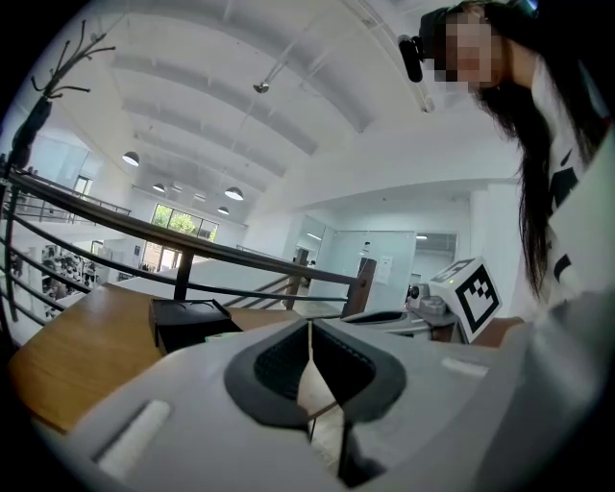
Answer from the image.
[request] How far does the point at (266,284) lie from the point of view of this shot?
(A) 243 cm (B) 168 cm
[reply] A
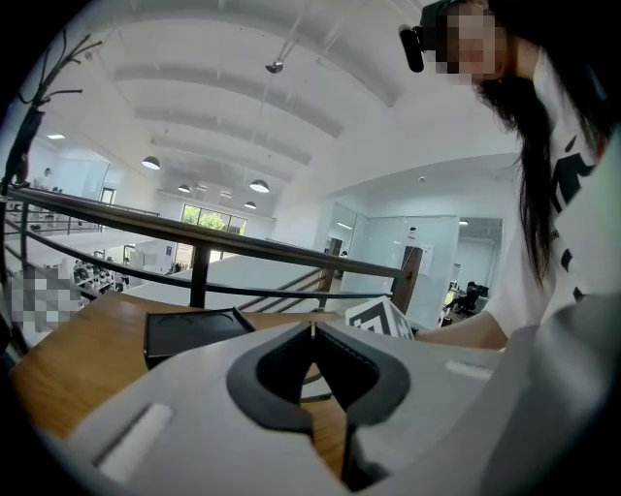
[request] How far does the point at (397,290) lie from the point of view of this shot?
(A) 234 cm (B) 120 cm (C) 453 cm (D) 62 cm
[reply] B
